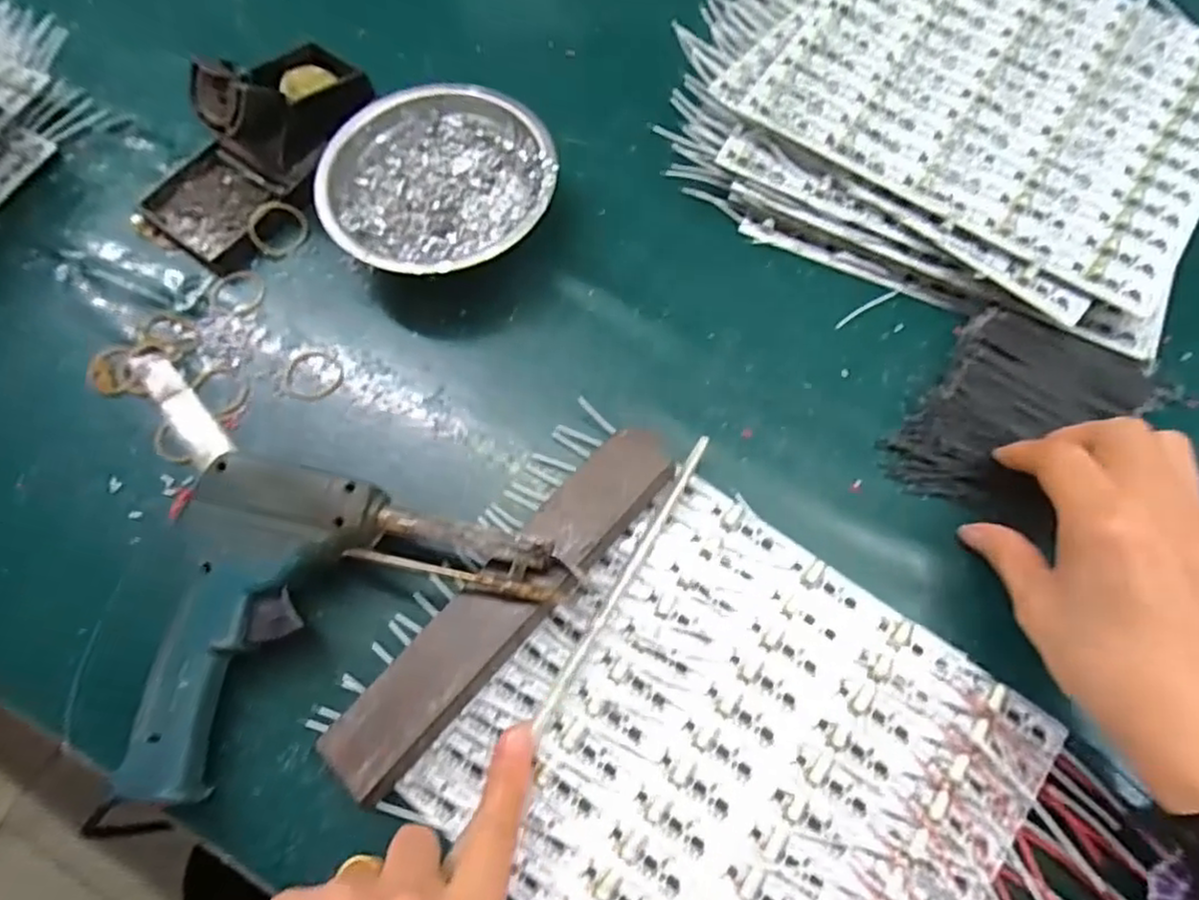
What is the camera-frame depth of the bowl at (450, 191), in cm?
40.3
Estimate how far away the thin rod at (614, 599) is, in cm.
33.6
